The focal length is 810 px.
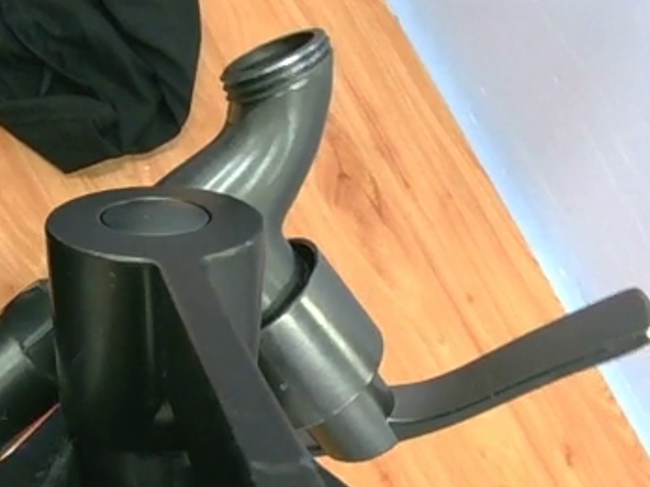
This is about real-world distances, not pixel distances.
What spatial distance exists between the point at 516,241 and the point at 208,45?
31.3 cm

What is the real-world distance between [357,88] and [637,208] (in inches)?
9.41

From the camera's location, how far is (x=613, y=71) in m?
0.652

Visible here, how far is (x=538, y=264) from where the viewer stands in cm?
73.1

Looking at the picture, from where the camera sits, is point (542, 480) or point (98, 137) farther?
point (542, 480)

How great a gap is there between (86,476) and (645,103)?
2.021 ft

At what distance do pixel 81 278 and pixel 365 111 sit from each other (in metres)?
0.590

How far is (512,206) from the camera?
0.736 meters

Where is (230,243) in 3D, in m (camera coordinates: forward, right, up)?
(0.102, -0.012, 0.000)

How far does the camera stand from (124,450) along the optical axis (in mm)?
103

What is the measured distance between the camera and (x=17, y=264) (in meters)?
0.452

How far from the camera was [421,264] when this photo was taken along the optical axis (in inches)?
25.47

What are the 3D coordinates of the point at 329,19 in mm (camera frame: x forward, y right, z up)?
(686, 1, 184)

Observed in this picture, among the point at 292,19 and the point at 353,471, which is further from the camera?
the point at 292,19

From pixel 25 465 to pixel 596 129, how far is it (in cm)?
63.7

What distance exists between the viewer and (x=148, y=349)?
97 mm

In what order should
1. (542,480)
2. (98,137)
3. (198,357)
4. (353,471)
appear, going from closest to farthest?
(198,357) → (98,137) → (353,471) → (542,480)

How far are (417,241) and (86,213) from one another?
1.829ft

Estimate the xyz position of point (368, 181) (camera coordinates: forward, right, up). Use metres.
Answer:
(0.646, 0.031, 0.047)

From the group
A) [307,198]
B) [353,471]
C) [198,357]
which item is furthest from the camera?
[307,198]

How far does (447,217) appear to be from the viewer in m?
0.683

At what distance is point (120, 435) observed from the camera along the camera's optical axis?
102mm

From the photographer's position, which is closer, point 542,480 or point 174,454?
point 174,454
